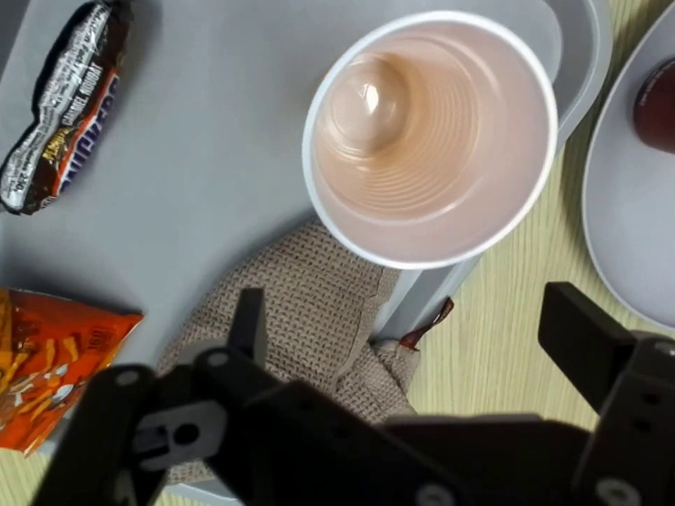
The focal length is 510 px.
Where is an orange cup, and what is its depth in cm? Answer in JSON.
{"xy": [429, 141], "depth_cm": 27.0}
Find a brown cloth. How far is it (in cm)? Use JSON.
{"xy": [316, 302], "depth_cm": 30.4}
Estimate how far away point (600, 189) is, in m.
0.322
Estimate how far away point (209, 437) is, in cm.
10.7
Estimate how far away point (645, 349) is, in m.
0.111
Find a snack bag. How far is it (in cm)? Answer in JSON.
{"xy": [41, 366], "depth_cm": 27.6}
